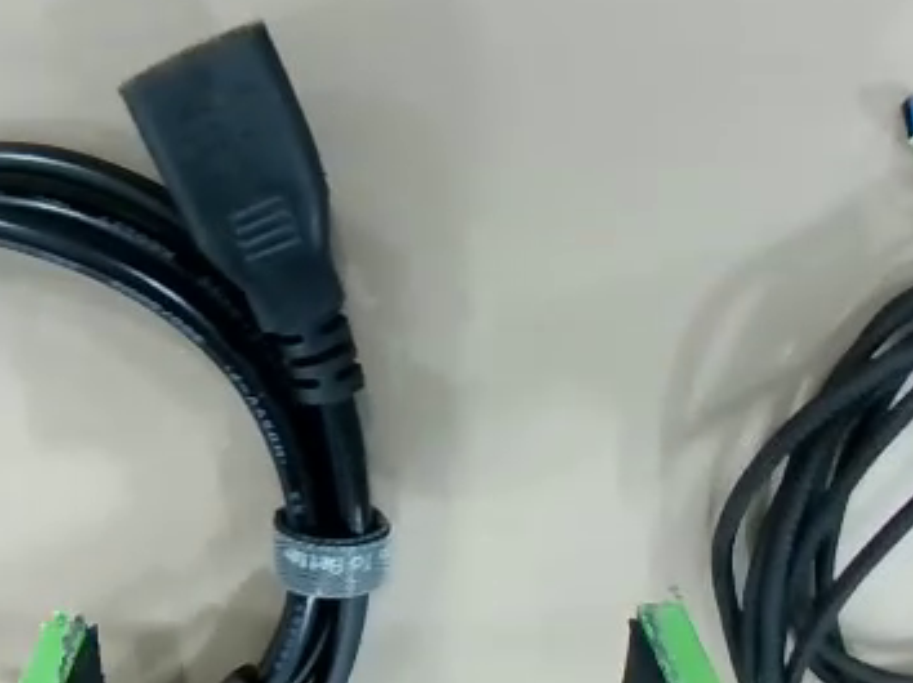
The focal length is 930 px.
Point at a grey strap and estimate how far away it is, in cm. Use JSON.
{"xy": [313, 565], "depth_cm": 15.9}
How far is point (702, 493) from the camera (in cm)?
17.7
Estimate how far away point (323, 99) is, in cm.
14.9
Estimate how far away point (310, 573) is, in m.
0.16
